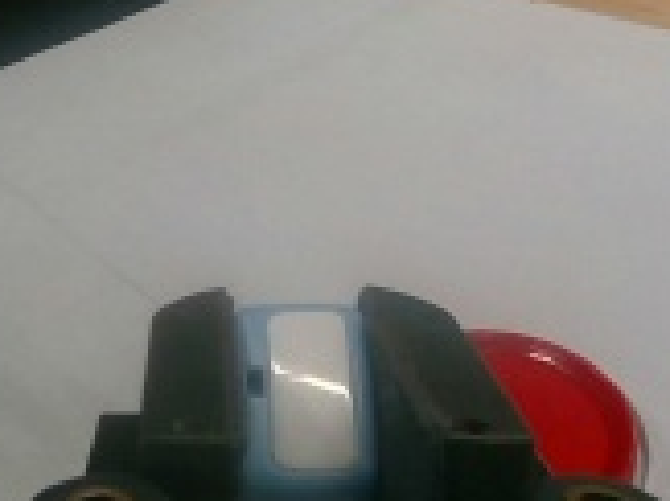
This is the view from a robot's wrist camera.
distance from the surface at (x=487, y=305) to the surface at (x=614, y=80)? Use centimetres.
approx. 17.3 cm
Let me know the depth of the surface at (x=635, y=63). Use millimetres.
approx. 438 mm
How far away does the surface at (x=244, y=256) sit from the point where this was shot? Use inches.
approx. 13.3 in
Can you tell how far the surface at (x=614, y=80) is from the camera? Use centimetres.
approx. 42.8 cm
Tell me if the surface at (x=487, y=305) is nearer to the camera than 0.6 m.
yes
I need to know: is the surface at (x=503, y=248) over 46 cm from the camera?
no
